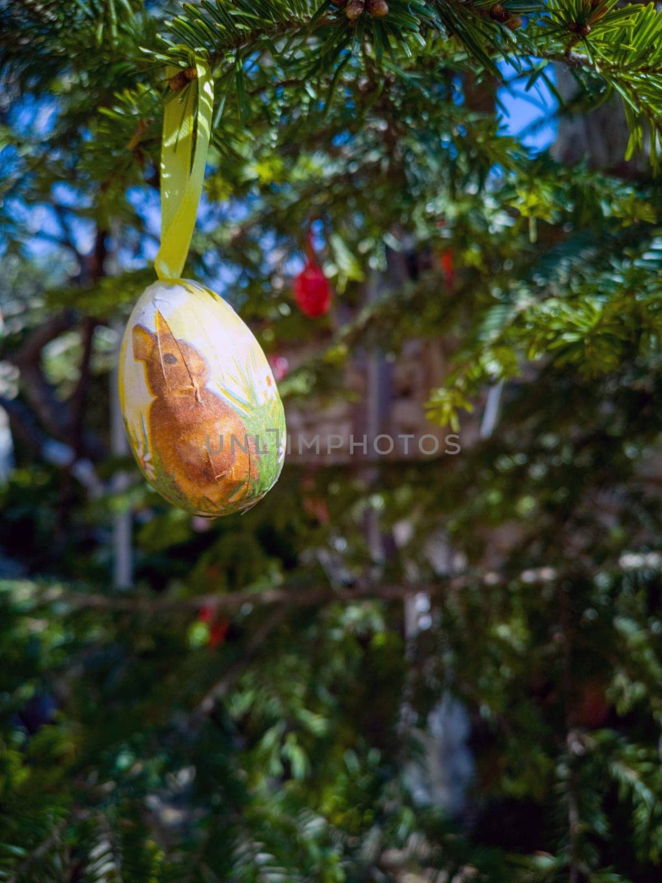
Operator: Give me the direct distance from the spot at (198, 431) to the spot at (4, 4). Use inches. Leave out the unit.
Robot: 6
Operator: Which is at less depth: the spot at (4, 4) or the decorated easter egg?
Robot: decorated easter egg
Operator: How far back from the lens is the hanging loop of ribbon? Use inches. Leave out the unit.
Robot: 9
